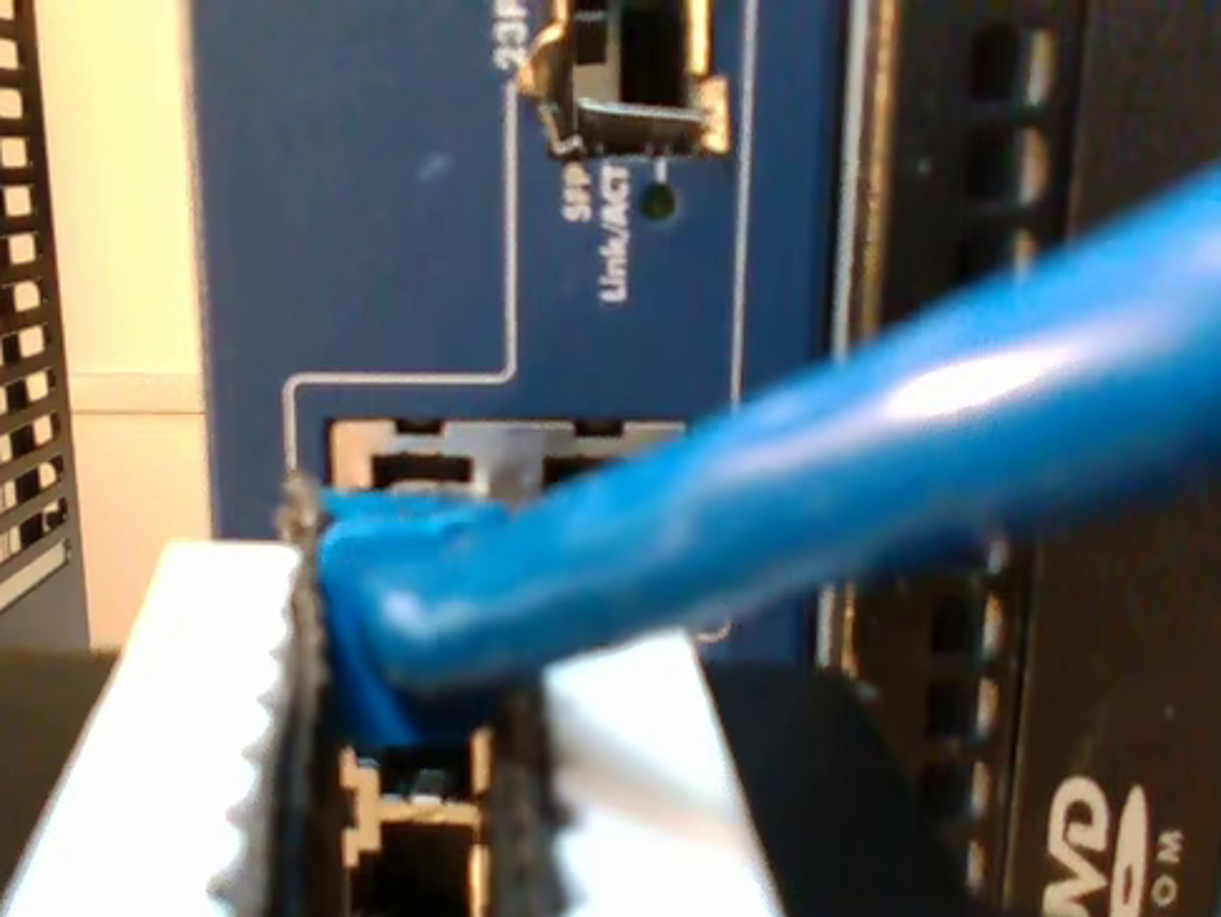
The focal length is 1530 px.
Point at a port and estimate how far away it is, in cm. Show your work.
Pixel: (619, 76)
Endpoints: (521, 79), (724, 79)
Span in pixels = 724 - 521 = 203 px
Real span ≈ 1.4 cm
Depth = focal length * real span / span in pixels = 1530 * 1.4 / 203 = 10.6 cm
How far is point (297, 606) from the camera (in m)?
0.099
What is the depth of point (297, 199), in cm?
11.0
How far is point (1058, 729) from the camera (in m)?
0.103
